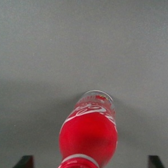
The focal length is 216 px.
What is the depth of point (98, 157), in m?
0.152
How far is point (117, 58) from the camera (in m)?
0.280
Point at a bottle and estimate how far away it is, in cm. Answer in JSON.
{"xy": [87, 160], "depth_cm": 13.1}
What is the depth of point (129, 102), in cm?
28.7
